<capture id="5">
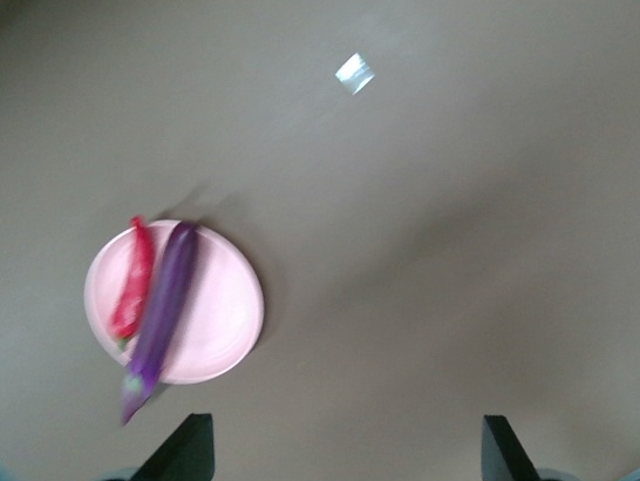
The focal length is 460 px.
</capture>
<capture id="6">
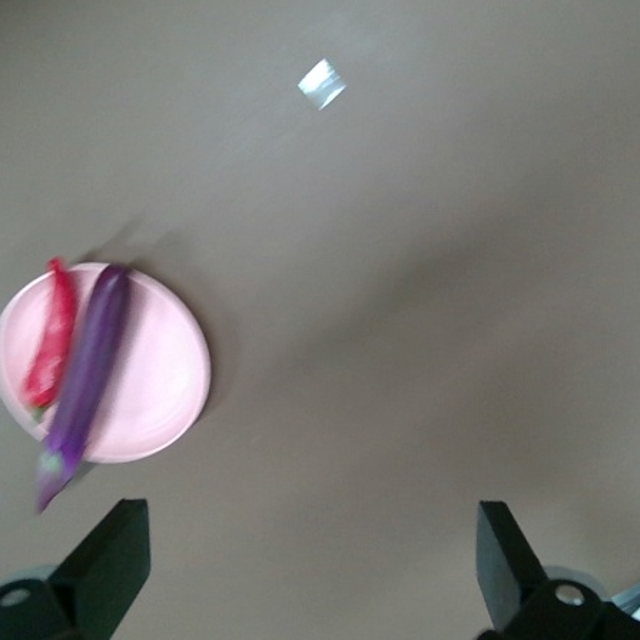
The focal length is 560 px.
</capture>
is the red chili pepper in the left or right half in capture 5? Left
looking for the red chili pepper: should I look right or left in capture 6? Left
